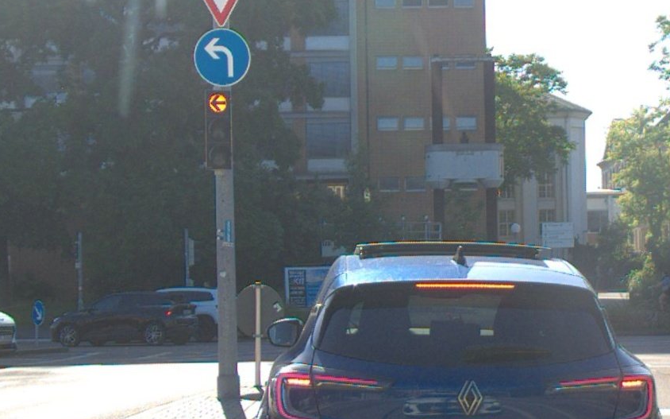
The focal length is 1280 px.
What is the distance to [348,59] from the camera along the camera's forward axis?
8024cm

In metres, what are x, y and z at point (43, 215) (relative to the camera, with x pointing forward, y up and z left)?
(52.05, -0.23, 11.47)

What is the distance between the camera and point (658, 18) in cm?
6754

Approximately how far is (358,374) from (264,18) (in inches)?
1986

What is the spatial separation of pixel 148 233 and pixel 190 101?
539 cm

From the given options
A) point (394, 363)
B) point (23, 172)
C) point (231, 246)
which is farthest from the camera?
point (231, 246)

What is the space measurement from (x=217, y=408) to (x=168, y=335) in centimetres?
2433

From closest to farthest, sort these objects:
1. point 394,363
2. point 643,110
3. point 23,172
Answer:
point 394,363, point 23,172, point 643,110

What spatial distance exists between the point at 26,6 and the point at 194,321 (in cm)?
1903

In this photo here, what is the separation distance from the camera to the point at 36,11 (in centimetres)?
5029

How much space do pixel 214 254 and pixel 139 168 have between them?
4525 millimetres

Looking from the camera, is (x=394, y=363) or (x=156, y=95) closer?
(x=394, y=363)

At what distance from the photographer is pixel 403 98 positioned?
79.8 meters

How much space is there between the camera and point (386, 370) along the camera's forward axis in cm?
492

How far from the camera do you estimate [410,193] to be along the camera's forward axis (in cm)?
7955

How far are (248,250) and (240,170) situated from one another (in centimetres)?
321

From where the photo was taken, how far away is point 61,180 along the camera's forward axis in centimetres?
5077

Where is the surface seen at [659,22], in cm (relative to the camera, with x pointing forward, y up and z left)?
(6801, 957, -1740)

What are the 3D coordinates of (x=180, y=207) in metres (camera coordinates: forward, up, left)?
(51.93, 0.05, 6.11)

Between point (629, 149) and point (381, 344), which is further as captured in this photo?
point (629, 149)

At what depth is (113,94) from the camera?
51.5m

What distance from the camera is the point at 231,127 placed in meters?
54.4

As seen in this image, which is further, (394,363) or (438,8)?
(438,8)
